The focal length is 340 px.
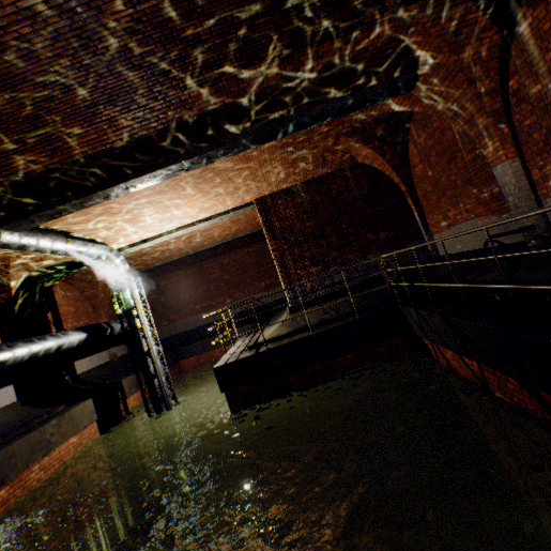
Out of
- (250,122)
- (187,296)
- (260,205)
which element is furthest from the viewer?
(187,296)

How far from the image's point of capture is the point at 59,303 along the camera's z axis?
1449cm

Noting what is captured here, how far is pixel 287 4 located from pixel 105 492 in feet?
42.4

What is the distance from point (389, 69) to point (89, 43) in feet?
16.1

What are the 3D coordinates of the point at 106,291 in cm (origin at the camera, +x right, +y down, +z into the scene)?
(-838, 74, 1695)

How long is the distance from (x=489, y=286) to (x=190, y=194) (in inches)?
308

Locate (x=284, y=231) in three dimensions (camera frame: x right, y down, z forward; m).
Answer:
(0.28, -1.48, 11.27)

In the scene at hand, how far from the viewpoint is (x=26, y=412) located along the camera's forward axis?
10781 millimetres

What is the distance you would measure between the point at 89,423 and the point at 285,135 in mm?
10208

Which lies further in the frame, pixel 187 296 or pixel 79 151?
pixel 187 296

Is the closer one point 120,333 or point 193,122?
point 193,122

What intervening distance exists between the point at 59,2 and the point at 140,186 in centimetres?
396

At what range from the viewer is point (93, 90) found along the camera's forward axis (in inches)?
178

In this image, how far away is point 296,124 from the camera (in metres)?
6.54

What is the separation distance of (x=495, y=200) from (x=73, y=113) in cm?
802

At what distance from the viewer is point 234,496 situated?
12.4 meters

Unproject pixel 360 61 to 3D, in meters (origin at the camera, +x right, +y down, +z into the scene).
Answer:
(1.44, -3.66, 5.65)

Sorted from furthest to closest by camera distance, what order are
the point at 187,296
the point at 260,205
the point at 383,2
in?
the point at 187,296
the point at 260,205
the point at 383,2

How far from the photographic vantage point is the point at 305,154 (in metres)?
9.68

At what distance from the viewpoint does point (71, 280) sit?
50.1ft

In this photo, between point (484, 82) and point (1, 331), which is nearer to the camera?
point (484, 82)

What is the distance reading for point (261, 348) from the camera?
370 inches

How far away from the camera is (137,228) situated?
10778 mm
